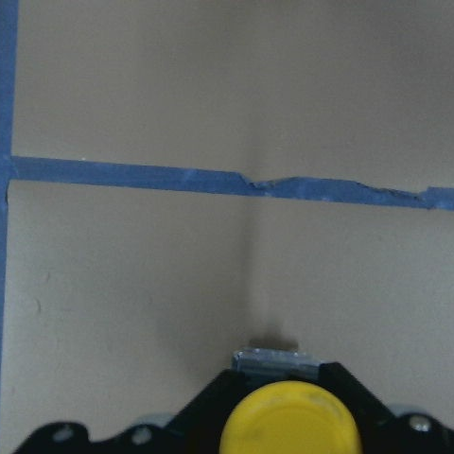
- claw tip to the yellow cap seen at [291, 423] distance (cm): 4.0
